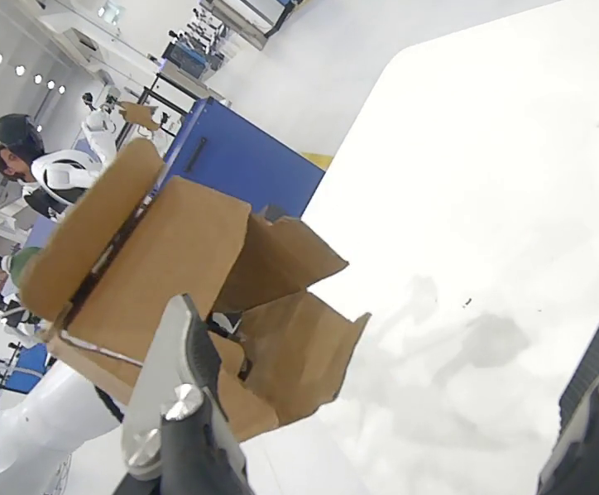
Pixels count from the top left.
Does the carton near 173,266 sit beyond the 40 cm mark from the camera? Answer: no
Determine whether the surface at 491,264 or the surface at 103,246 is closer to the camera. Answer in a sentence. Answer: The surface at 103,246 sits closer.
Find which of the surface at 182,211 and the surface at 359,429 lies farther from the camera. Tell me briefly. Answer: The surface at 359,429, by depth.
i need the depth for the surface at 246,262
Tell me briefly. Answer: Somewhere near 20.9 cm.
Between the surface at 251,15 and the surface at 189,492, which is nearer the lens? Answer in a sentence. Answer: It's the surface at 189,492.
In the actual world, the surface at 251,15 is how far from the carton near 173,266? Tell me briefly. Answer: Looks like 602.2 cm.
